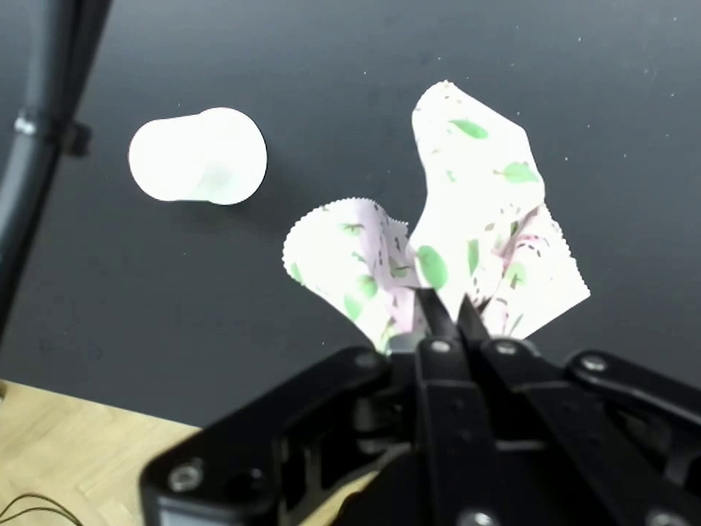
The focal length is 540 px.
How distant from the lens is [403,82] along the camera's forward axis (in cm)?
47.0

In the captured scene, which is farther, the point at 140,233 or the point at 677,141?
the point at 140,233

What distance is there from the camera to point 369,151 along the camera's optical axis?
0.489 meters

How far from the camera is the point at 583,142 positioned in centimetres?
45.4

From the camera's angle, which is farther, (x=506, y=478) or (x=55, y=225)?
(x=55, y=225)

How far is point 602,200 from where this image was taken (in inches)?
18.18

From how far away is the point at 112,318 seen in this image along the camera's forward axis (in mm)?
583

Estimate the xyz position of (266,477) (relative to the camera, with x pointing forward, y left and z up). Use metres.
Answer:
(0.087, 0.014, -0.035)

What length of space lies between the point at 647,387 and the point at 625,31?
0.413 m

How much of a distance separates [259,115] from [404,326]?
15.06 inches

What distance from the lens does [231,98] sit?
502 millimetres

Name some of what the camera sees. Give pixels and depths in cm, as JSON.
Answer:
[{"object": "dark counter", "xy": [330, 81], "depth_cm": 48.1}]

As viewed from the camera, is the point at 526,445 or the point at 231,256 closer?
the point at 526,445

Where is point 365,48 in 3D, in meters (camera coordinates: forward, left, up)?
(0.470, -0.013, 0.188)

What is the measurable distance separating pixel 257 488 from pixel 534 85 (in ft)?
1.453

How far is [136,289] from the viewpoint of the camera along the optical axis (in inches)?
22.39

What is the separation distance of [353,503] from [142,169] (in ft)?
1.252

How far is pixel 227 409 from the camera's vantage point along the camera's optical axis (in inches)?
22.89
